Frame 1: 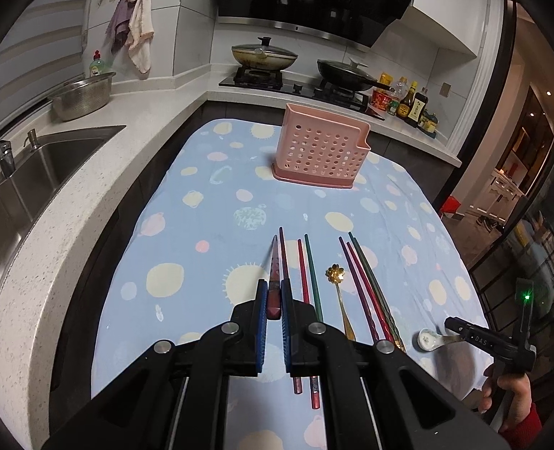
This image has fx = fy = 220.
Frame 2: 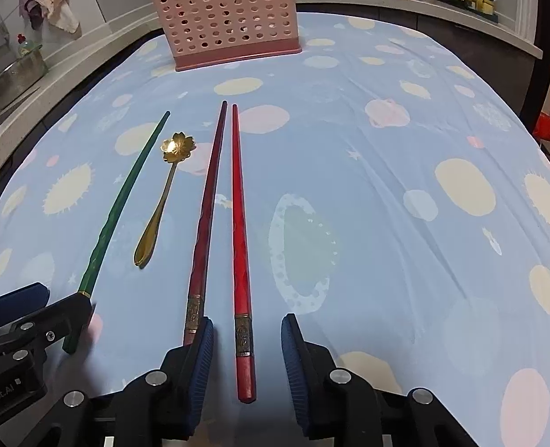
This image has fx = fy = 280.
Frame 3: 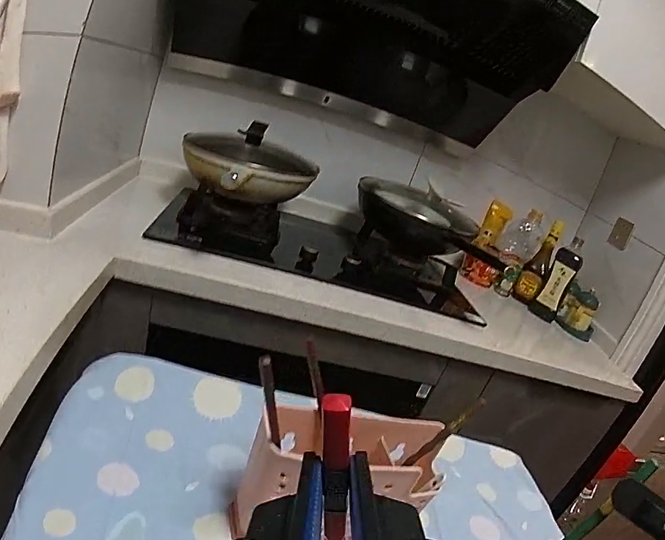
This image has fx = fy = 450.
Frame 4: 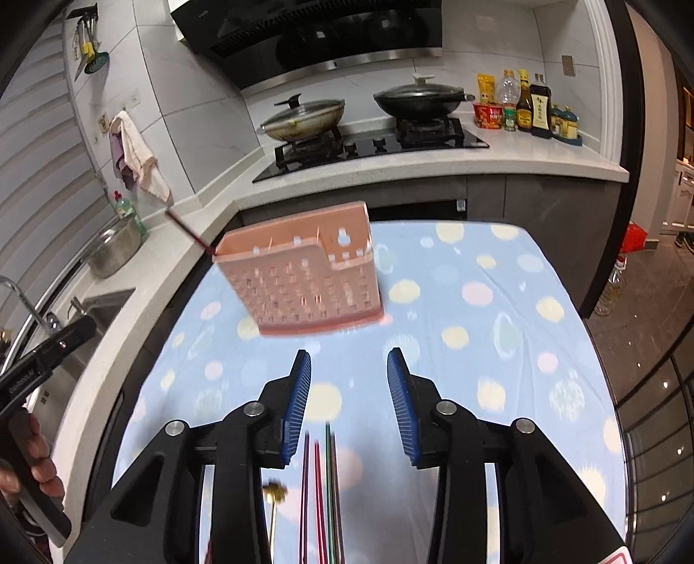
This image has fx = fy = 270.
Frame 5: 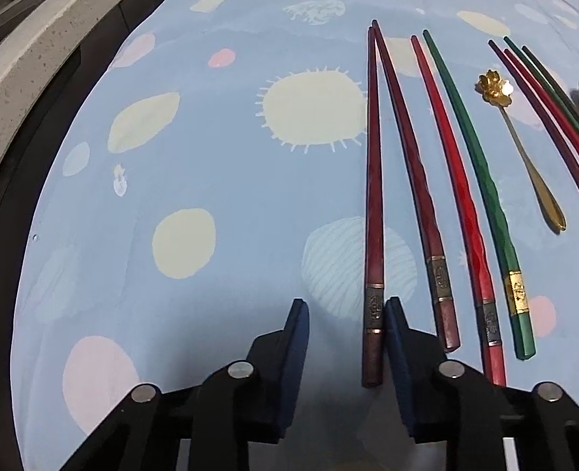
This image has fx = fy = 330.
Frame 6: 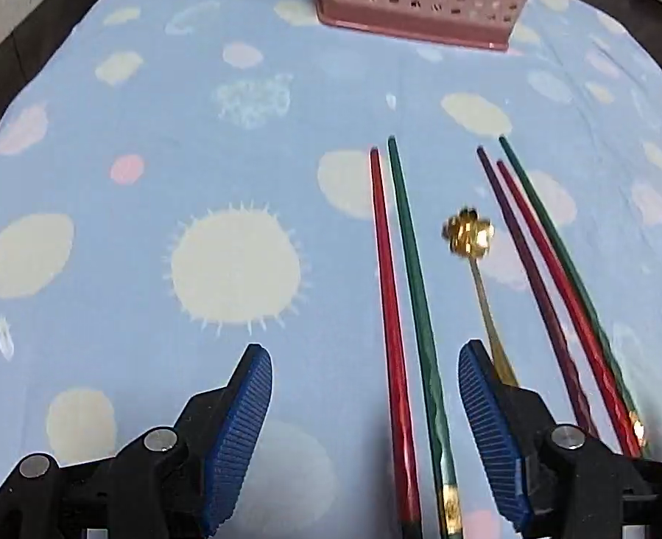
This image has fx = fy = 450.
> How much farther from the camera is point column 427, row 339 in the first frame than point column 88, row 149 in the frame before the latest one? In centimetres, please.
6.5 cm
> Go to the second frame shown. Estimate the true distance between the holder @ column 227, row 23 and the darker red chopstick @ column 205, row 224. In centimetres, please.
30.6 cm
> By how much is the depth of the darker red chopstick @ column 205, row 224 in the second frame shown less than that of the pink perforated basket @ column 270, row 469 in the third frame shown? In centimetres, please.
16.5 cm
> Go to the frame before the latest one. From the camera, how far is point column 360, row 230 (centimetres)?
14.0 cm
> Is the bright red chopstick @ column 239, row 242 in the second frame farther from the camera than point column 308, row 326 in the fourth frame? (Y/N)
N
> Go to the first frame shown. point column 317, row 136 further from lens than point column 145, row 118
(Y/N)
N
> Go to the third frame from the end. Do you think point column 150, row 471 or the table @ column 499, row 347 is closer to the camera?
point column 150, row 471
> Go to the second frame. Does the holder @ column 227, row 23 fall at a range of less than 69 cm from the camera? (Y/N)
Y
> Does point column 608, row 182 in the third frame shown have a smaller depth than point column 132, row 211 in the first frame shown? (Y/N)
N
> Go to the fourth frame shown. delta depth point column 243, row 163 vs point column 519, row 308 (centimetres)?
66.9 cm
